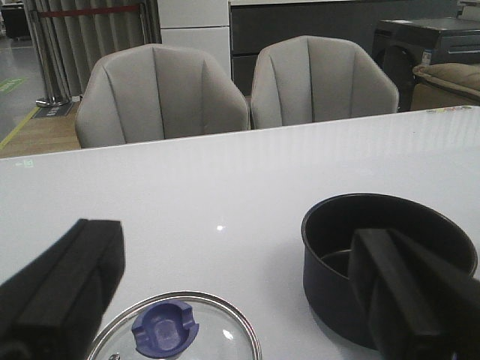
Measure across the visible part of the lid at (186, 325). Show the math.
Actual size ≈ 15.4 cm
Opposite edges: (107, 325), (250, 325)
Apparent size = 250 − 107 = 143 px
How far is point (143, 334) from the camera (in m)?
0.334
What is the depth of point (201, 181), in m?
0.696
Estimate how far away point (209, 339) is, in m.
0.390
